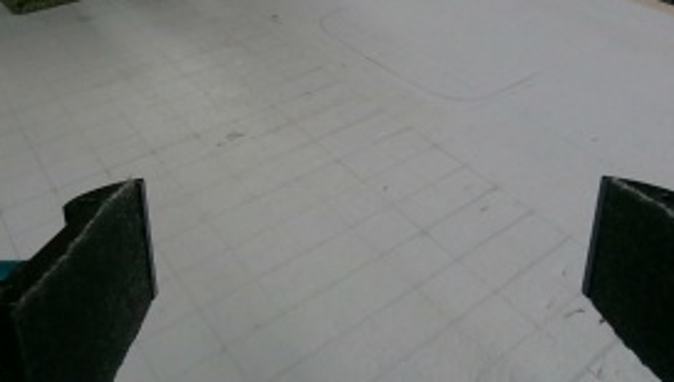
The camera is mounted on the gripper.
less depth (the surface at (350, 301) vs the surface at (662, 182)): The surface at (350, 301)
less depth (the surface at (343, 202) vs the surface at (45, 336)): The surface at (45, 336)
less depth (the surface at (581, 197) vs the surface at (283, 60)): The surface at (581, 197)
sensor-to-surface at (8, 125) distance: 27.5 cm
